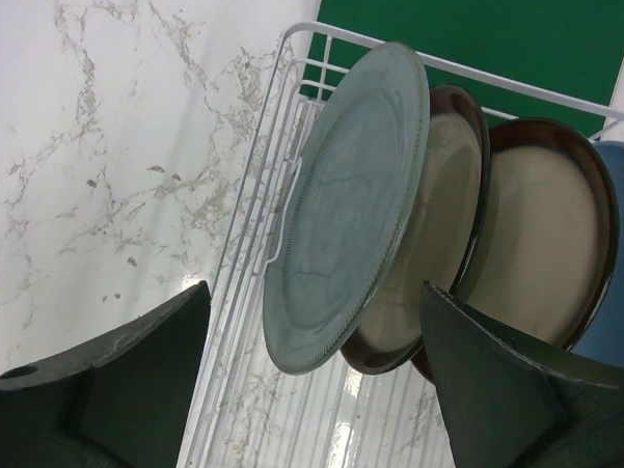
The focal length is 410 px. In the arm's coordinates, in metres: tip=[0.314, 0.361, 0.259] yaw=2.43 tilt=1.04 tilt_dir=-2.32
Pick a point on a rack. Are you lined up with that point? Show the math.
Rack: at (336, 427)
Where the gripper would land if it went straight down: (303, 301)
Gap right in the image: about 0.034 m
Gap up in the image: about -0.113 m
Image right, in the arm's axes = (cos(yaw), sin(yaw)) = (cos(2.43), sin(2.43)) = (-0.757, 0.653)
Image up, in the arm's axes = (-sin(yaw), cos(yaw)) = (-0.653, -0.757)
Move = gap right * image right + gap up * image up = 0.034 * (-0.757, 0.653) + (-0.113) * (-0.653, -0.757) = (0.048, 0.108) m
Target = tip + move = (0.314, 0.361) + (0.048, 0.108) = (0.362, 0.469) m
Length of the move = sqrt(0.048^2 + 0.108^2) = 0.118 m
Lined up (within 0.02 m)? 0.118 >= 0.02, so no
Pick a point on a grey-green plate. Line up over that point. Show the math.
Grey-green plate: at (342, 227)
Where the gripper would land if it went straight down: (303, 301)
Gap right in the image: about 0.024 m
Gap up in the image: about 0.046 m
Image right, in the arm's axes = (cos(yaw), sin(yaw)) = (cos(2.43), sin(2.43)) = (-0.757, 0.653)
Image up, in the arm's axes = (-sin(yaw), cos(yaw)) = (-0.653, -0.757)
Move = gap right * image right + gap up * image up = 0.024 * (-0.757, 0.653) + 0.046 * (-0.653, -0.757) = (-0.048, -0.019) m
Target = tip + move = (0.314, 0.361) + (-0.048, -0.019) = (0.266, 0.342) m
Length of the move = sqrt((-0.048)^2 + (-0.019)^2) = 0.052 m
Lined up already (within 0.02 m)? 0.052 >= 0.02, so no
